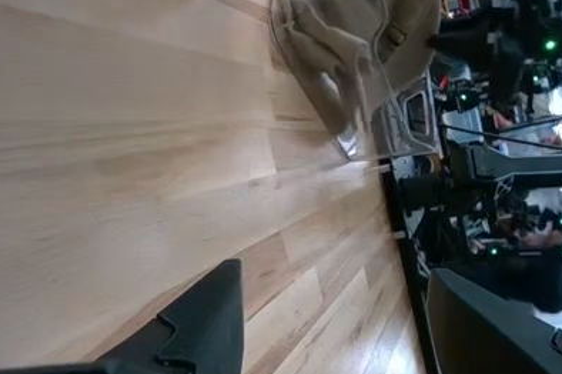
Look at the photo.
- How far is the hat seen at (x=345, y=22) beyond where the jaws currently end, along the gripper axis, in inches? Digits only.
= 16.8
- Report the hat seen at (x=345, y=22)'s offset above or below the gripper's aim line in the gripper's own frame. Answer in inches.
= up: 3.1
